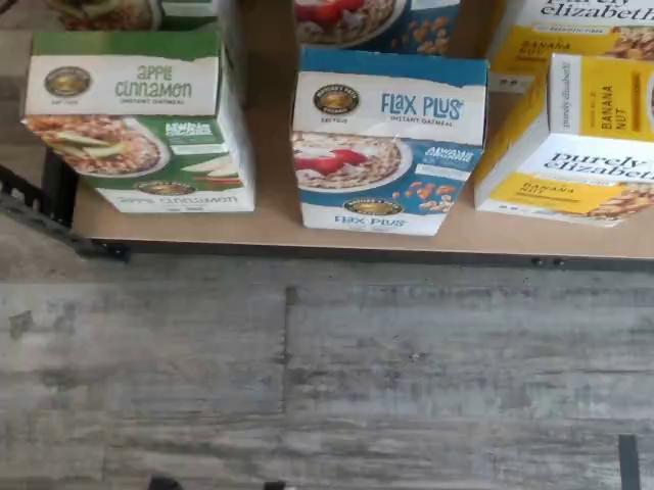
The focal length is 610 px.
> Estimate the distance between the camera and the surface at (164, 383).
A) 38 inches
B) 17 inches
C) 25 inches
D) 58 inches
C
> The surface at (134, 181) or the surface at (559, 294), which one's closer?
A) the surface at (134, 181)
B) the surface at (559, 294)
A
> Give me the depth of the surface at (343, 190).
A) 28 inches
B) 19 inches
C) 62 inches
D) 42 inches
B
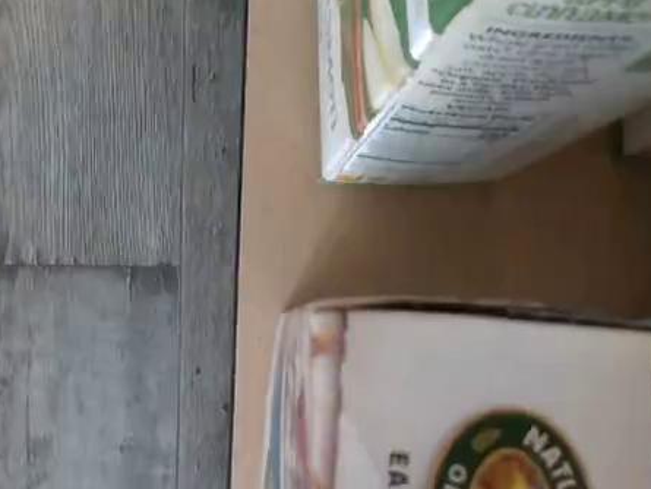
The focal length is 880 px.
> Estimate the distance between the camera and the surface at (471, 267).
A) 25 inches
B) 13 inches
B
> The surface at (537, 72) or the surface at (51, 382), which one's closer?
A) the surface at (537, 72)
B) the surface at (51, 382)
A
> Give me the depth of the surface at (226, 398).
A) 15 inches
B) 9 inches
A
